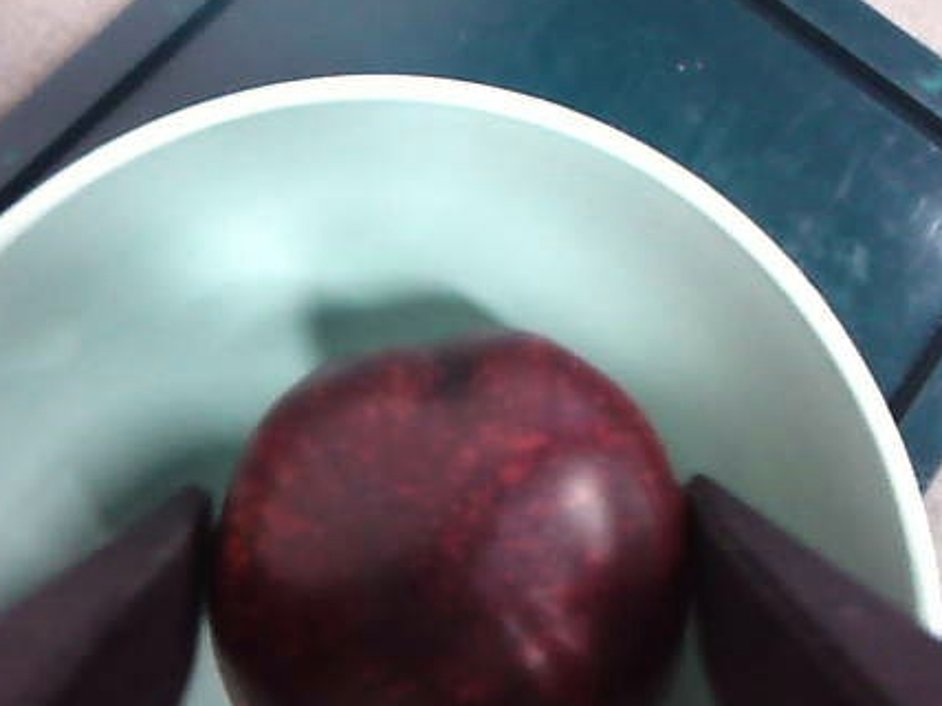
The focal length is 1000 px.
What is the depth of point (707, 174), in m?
0.189
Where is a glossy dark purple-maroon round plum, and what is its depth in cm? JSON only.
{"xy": [450, 592], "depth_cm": 9.7}
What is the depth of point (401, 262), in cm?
15.3
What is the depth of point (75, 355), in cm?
13.6
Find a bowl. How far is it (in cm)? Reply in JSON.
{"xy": [93, 357], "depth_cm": 13.9}
